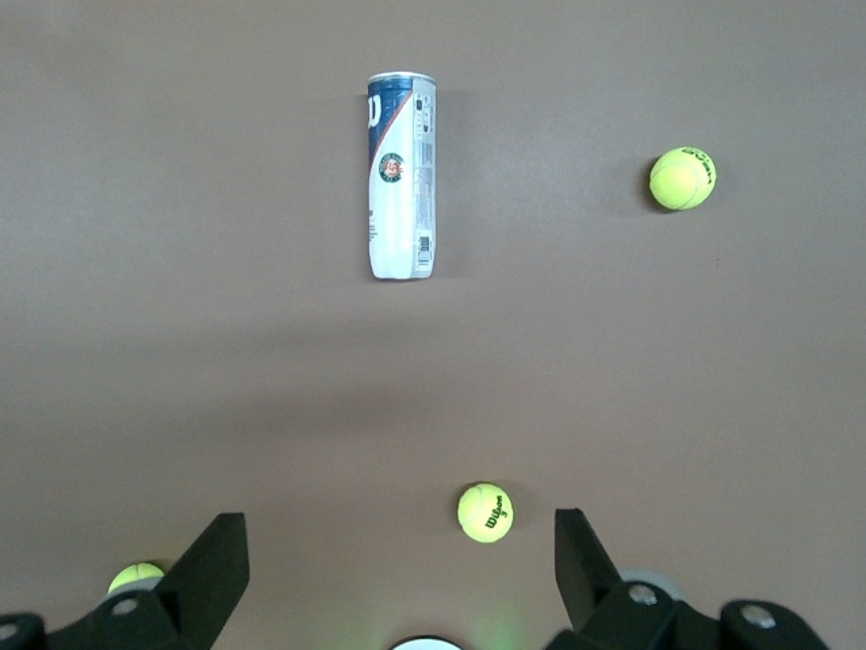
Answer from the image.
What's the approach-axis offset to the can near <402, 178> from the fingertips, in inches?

15.9 in

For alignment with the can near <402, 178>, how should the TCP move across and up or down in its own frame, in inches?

left: 0.8 in; up: 6.7 in

